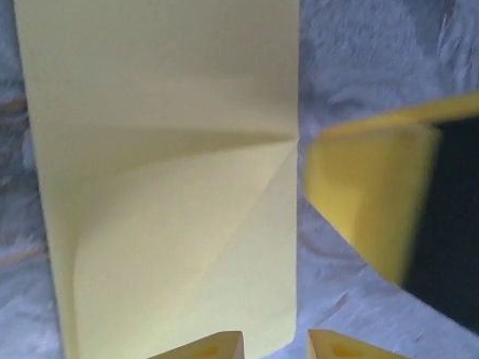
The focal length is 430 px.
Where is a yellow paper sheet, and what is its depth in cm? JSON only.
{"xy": [160, 40], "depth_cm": 13.5}
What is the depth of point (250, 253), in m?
0.175
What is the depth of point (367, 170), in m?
0.096
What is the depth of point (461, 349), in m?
0.307
